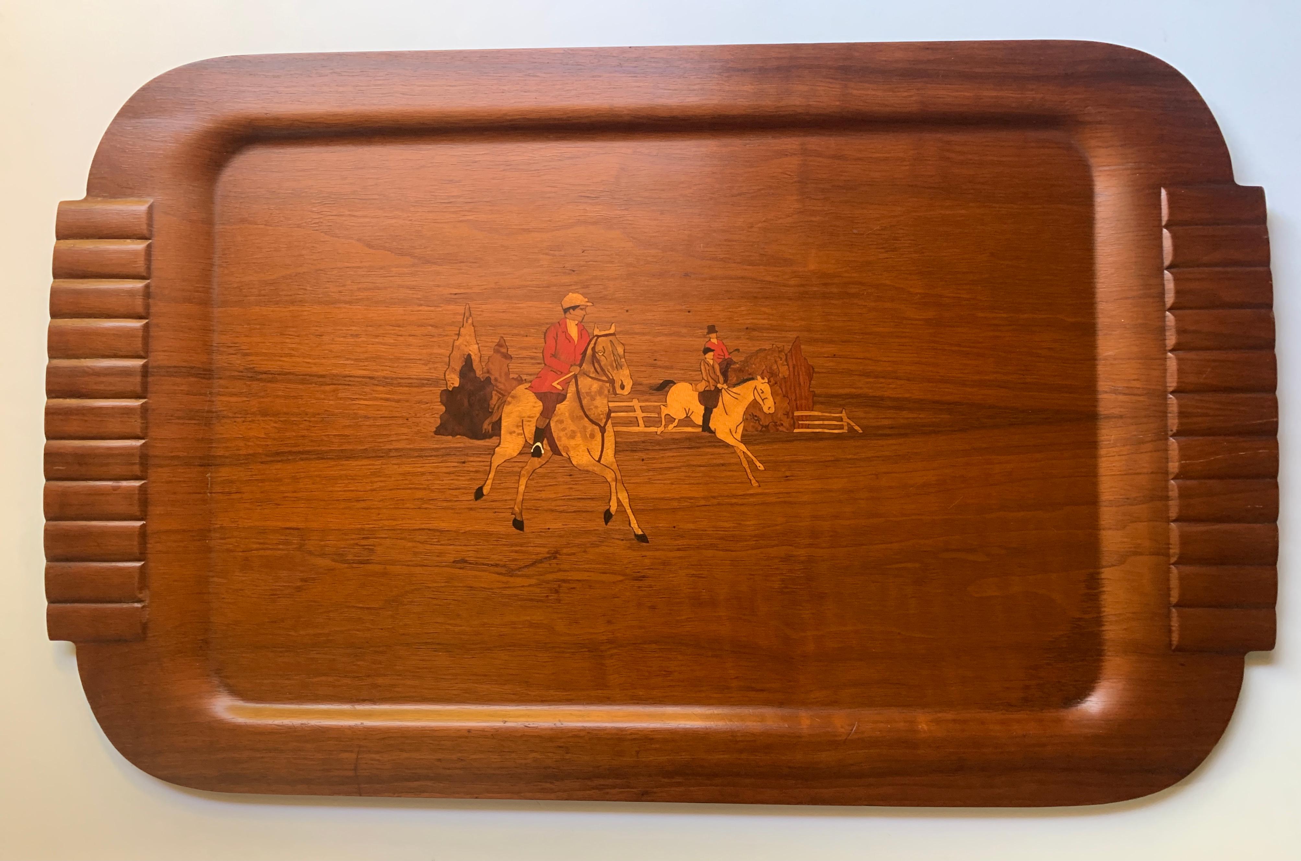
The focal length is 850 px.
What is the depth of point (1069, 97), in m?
0.35
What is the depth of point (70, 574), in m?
0.35
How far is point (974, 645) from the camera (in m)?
0.35
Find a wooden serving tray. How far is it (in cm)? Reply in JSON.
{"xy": [729, 615], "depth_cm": 35.0}
